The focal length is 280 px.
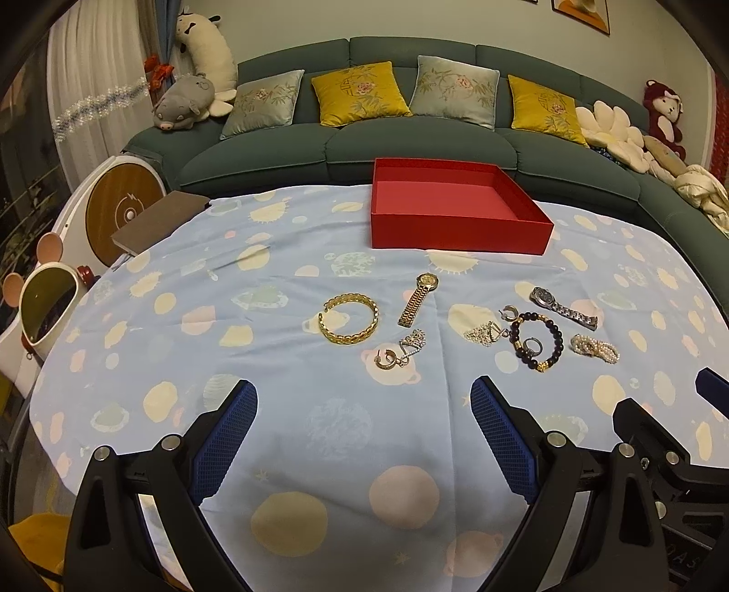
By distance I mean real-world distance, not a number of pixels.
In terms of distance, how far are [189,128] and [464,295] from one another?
1476 mm

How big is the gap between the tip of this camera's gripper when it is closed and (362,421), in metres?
0.09

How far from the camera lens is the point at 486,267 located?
30.9 centimetres

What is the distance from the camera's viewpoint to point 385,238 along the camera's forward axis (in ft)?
1.10

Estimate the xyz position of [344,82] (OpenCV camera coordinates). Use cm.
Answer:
(-10.3, -108.0, 104.4)

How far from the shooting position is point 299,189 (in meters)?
0.50

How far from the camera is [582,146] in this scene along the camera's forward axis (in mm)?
873

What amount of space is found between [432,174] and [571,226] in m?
0.28

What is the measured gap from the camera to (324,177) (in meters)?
0.98

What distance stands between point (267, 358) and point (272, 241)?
195 mm

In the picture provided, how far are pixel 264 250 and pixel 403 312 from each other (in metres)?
0.22

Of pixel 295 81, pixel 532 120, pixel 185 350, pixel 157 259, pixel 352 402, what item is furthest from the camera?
pixel 295 81

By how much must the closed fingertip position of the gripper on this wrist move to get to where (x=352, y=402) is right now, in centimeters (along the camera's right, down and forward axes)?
(-1.0, 4.0, 8.0)

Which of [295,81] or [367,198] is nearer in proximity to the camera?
[367,198]

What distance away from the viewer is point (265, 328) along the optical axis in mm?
265

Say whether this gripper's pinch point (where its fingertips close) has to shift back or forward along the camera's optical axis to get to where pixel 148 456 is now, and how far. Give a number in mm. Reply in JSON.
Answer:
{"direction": "back", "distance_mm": 75}

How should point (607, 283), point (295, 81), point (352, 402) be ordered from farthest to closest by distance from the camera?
point (295, 81) → point (607, 283) → point (352, 402)

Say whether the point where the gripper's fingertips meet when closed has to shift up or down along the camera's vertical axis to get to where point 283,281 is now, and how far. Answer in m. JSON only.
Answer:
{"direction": "up", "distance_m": 0.064}

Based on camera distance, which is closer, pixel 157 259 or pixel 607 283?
pixel 607 283

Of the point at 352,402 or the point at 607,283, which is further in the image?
the point at 607,283

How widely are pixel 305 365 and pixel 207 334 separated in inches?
4.81

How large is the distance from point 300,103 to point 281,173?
59.7cm

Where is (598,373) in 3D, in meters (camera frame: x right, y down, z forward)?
(0.227, 0.066, 0.201)

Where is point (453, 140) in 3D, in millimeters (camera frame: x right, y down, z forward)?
(317, -599, 863)

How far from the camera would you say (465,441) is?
181mm

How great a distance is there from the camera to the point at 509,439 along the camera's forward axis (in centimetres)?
7.6

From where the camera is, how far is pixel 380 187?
19.07 inches
